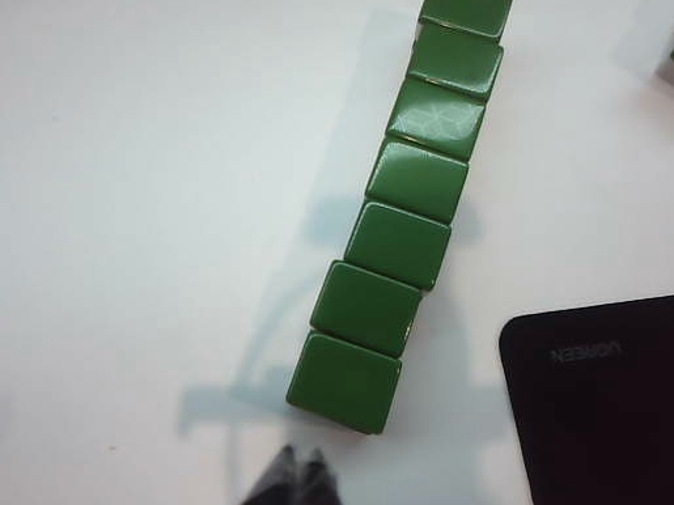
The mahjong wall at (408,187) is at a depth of 28 centimeters.
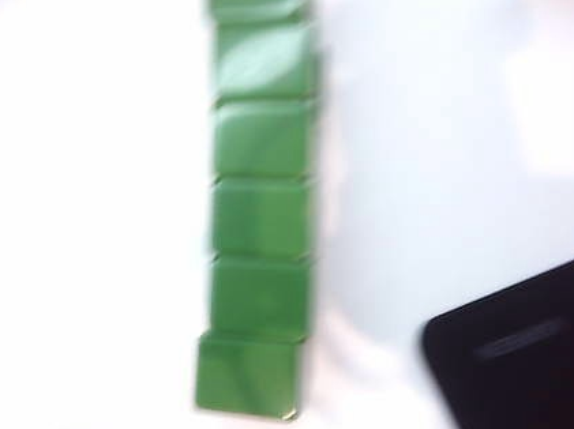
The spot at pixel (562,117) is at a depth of 28 centimeters.
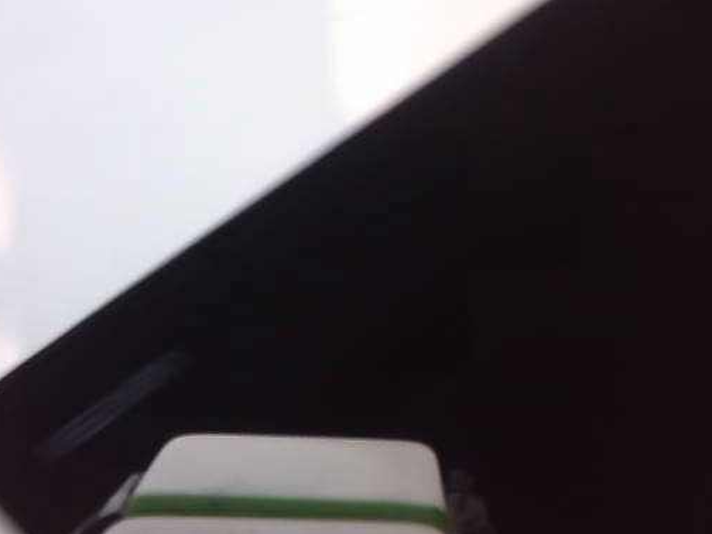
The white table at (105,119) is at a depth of 16 centimeters.
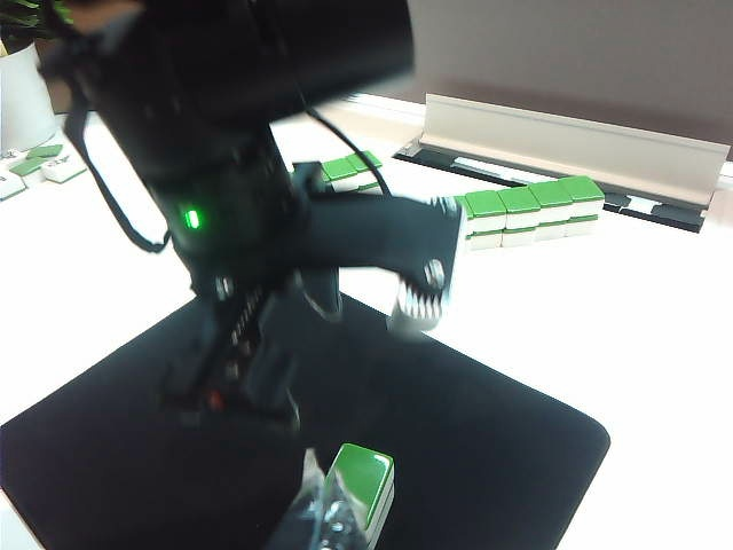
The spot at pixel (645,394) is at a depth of 38 centimeters.
